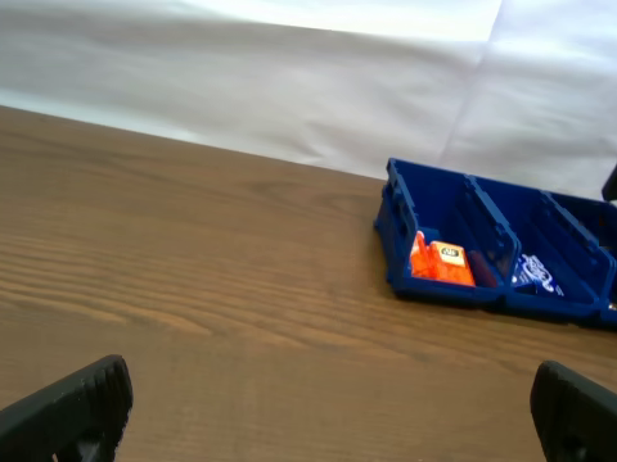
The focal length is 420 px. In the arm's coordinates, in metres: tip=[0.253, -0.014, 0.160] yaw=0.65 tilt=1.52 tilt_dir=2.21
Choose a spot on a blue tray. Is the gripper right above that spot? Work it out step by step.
Blue tray: at (609, 265)
Spot straight below the gripper: below the image
Error right in the image ~ 0.277 m
Error up in the image ~ 0.272 m
Image right, in the arm's axes = (cos(yaw), sin(yaw)) = (cos(0.65), sin(0.65)) = (0.796, 0.605)
Image up, in the arm's axes = (-sin(yaw), cos(yaw)) = (-0.605, 0.796)
Move = error right * image right + error up * image up = 0.277 * (0.796, 0.605) + 0.272 * (-0.605, 0.796) = (0.056, 0.384) m
Target = tip + move = (0.253, -0.014) + (0.056, 0.384) = (0.309, 0.370) m
Length of the move = sqrt(0.056**2 + 0.384**2) = 0.388 m
Lined up (within 0.02 m)? 0.388 >= 0.02, so no
